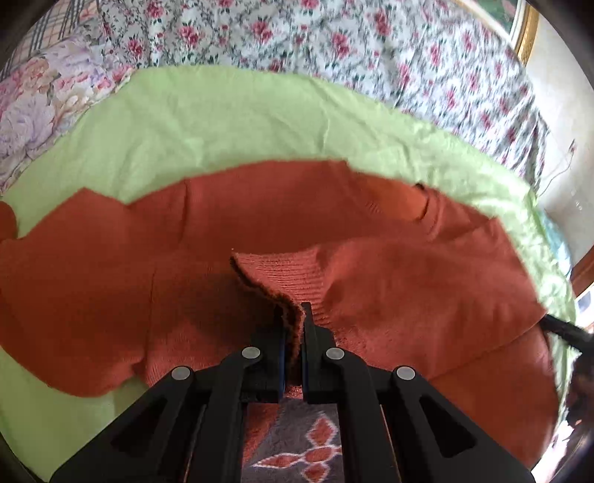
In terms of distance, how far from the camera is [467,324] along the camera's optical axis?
0.522 feet

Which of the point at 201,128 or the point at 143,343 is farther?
the point at 201,128

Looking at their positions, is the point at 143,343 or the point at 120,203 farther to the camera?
the point at 120,203

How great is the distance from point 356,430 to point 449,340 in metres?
0.159

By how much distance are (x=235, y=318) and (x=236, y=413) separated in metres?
0.068

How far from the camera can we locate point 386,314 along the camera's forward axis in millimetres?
138

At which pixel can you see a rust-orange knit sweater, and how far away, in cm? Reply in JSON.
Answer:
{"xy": [389, 282], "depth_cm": 15.1}

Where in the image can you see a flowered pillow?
(38, 103)

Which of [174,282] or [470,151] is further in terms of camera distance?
[470,151]

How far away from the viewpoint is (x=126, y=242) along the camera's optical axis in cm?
14.3

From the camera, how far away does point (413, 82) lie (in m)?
0.331

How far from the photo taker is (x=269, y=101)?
0.289 meters

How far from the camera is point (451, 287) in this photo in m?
0.167

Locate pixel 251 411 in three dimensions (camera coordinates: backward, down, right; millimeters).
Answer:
(-95, 81, -21)

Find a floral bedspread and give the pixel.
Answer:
(335, 45)

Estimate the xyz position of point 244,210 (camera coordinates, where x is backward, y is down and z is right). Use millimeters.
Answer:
(-189, -34, -42)

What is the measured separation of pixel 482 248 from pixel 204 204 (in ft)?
1.127

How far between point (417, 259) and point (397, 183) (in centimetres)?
12.5

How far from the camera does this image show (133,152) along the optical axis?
0.641 feet

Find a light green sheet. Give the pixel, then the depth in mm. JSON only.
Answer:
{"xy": [223, 130], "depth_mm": 243}

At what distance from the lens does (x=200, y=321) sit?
0.371 feet
